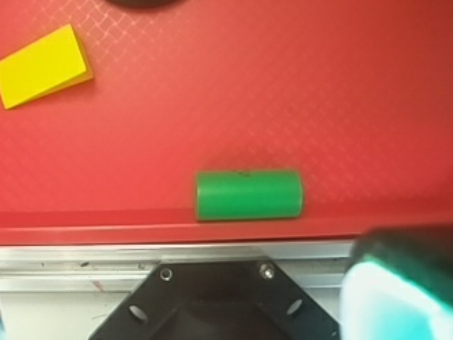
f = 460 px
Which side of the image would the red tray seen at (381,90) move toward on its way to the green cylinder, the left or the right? left
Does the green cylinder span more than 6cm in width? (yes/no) no
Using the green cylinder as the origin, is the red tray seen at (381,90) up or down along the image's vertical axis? up
